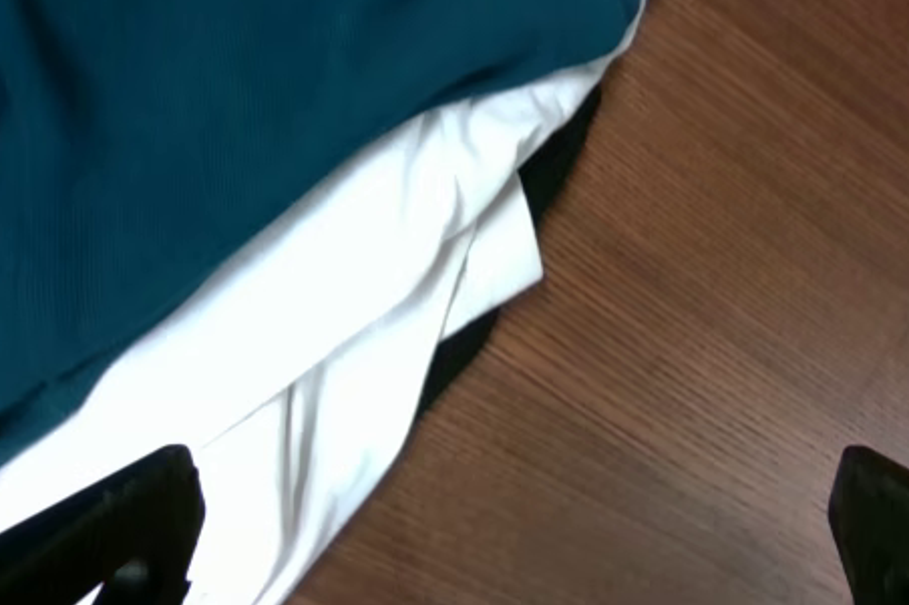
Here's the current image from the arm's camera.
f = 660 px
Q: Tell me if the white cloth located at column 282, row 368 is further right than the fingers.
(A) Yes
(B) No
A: (B)
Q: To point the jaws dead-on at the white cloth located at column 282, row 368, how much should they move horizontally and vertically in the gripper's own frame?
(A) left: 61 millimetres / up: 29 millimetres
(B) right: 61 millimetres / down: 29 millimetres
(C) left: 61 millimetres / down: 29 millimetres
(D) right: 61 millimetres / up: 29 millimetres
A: (C)
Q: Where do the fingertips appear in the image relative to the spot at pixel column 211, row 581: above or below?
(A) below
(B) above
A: (B)
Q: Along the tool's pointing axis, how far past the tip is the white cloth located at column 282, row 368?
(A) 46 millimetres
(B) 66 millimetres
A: (B)
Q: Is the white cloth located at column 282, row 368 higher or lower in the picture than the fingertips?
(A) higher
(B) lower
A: (A)
